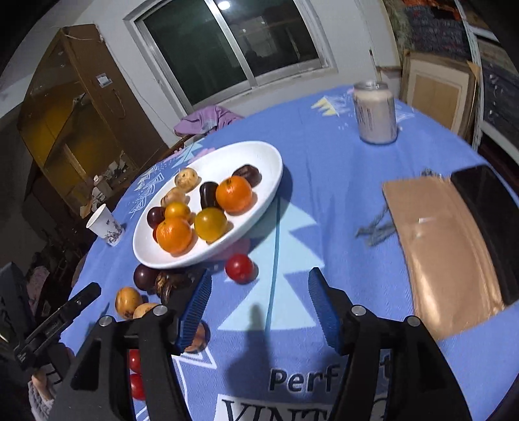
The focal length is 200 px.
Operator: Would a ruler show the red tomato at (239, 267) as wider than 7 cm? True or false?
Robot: False
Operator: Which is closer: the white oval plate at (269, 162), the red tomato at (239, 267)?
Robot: The red tomato
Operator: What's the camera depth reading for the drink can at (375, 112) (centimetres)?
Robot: 21.0 cm
